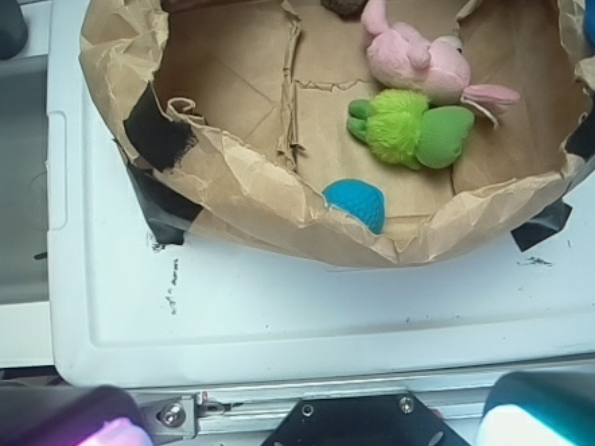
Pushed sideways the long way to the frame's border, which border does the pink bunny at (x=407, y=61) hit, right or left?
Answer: left
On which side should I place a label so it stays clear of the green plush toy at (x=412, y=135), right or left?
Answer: left
